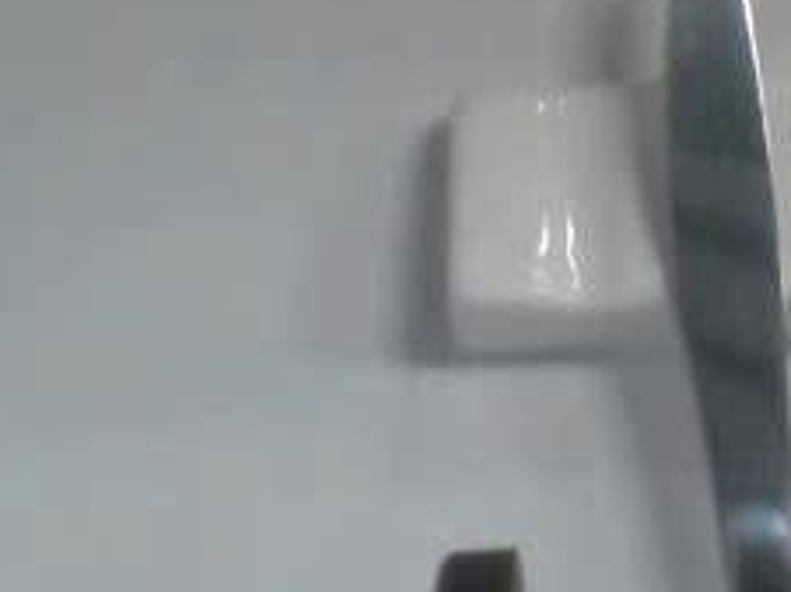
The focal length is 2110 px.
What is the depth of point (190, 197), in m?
0.36
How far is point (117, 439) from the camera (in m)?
0.35
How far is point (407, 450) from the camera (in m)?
0.34
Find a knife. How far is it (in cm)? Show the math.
Location: (715, 96)
Opposite edges: (695, 385), (786, 377)
Size in the image = √((786 - 695)² + (385 - 377)²) = 91 px
Real size ≈ 1.4 cm
Distance from the camera = focal length · real size / size in the image = 2110 · 1.4 / 91 = 32.5 cm
